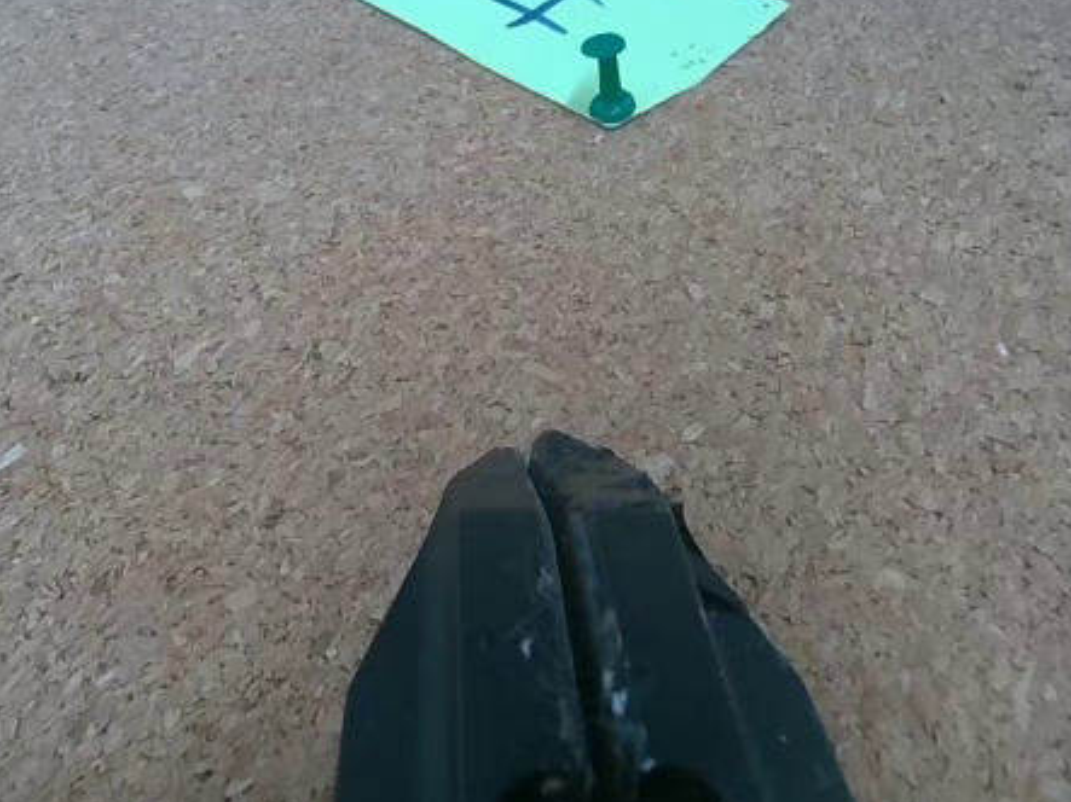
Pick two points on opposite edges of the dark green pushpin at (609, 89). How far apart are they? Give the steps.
True size ≈ 1.5 cm
Opposite edges: (601, 36), (615, 124)
Size in pixels = √((615 - 601)² + (124 - 36)²) = 89 px
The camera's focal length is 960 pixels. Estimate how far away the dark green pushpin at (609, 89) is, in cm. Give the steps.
Distance from the camera = focal length × true size / size in pixels = 960 × 1.5 / 89 = 16.2 cm
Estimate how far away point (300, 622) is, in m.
0.10
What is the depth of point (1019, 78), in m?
0.16
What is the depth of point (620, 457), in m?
0.11
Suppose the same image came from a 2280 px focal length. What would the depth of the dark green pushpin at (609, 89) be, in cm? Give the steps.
Distance from the camera = focal length × true size / size in pixels = 2280 × 1.5 / 89 = 38.4 cm
